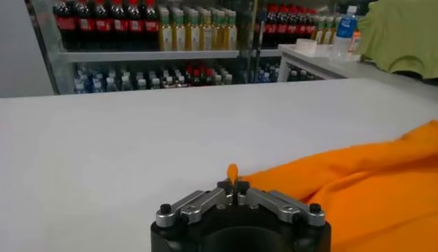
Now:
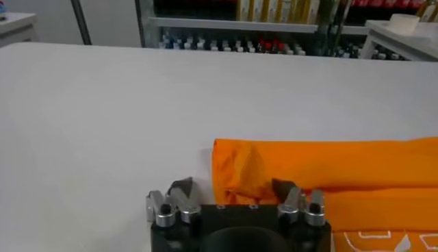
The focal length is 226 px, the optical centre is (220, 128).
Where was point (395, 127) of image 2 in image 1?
[340, 146]
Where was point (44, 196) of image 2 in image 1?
out of view
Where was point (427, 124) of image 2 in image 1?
[361, 138]
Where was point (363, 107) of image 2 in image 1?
[308, 130]
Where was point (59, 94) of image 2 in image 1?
out of view
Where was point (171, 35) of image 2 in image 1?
[88, 70]
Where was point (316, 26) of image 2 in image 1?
[237, 51]
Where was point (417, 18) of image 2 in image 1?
[315, 42]
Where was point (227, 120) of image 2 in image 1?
[186, 174]
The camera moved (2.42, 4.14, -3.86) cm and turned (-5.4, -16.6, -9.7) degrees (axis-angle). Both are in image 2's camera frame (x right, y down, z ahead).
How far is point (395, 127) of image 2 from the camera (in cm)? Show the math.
Same point in image 1: (340, 146)
Lens distortion: small
With the camera's turn undone = (340, 146) rotated by (5.4, 16.6, 9.7) degrees = (436, 157)
Disparity in x = 436 - 395 = 41 px
Pixels from centre = 436 - 220 = 216 px
Depth = (focal length * move right - pixels from centre * move ahead) / disparity = (226 * 2.42 - 216 * (-3.86)) / 41 = (546.92 - (-833.76)) / 41 = 1380.68 / 41 = 33.7 cm
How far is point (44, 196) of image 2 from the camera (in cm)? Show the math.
Same point in image 1: out of view, so can't triangulate
Depth ~ 21.5 cm
